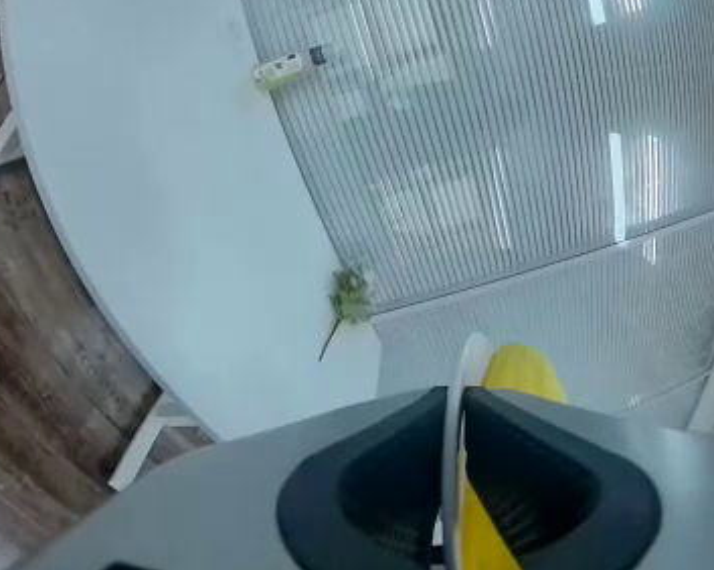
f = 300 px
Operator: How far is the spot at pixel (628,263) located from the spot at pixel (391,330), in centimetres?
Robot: about 87.5 centimetres
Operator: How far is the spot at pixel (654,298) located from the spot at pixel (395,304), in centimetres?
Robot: about 102.1 centimetres
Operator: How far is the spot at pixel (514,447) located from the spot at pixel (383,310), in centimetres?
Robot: about 95.6 centimetres
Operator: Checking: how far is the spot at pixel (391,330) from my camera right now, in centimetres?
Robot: about 106.4 centimetres
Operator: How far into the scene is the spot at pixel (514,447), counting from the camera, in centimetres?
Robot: about 7.4 centimetres
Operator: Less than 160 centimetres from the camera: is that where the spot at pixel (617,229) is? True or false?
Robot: true
